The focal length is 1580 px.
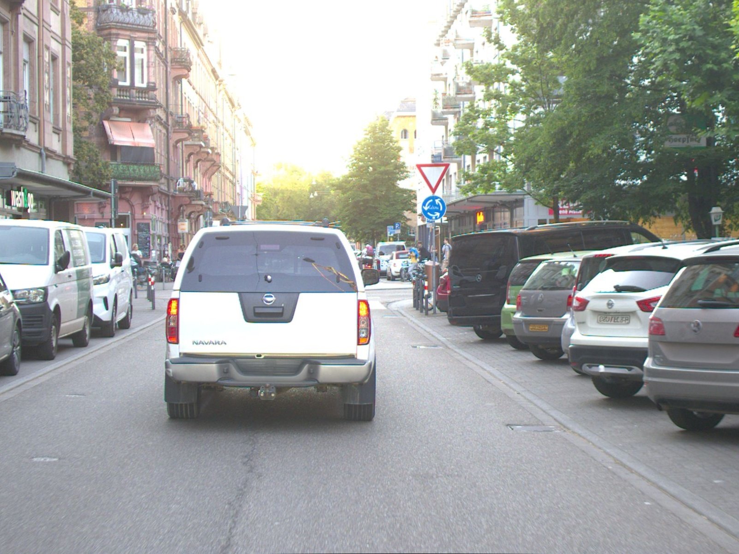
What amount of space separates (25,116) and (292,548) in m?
32.8

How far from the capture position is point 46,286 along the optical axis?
21280 mm

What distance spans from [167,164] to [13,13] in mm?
33965

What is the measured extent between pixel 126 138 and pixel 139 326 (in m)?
40.4

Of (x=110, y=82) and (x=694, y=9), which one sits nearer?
(x=694, y=9)

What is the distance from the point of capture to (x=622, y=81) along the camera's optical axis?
35436 mm

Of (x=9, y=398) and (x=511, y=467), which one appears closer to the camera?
(x=511, y=467)

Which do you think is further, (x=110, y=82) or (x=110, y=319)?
(x=110, y=82)

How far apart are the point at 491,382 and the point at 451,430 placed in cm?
496

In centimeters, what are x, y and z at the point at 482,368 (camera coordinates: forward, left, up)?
(2097, -150, -121)

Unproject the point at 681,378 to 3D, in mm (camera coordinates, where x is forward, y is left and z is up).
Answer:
(12655, -2498, -813)

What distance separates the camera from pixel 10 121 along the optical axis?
36796 mm

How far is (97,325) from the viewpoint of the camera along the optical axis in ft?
79.6

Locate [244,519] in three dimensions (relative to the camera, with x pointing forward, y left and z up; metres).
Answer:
(9.20, 0.72, -1.40)

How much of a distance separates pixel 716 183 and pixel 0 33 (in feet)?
55.2

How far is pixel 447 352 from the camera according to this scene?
24687mm

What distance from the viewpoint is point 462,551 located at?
8.23 meters

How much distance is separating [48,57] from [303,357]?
105 ft

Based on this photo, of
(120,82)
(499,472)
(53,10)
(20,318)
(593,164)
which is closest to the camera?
(499,472)

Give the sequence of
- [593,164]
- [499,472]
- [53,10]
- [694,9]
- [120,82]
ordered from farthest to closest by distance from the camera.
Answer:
1. [120,82]
2. [53,10]
3. [593,164]
4. [694,9]
5. [499,472]

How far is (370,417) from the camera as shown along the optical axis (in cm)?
1394

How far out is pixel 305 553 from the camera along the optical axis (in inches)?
319

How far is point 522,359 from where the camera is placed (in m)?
22.5
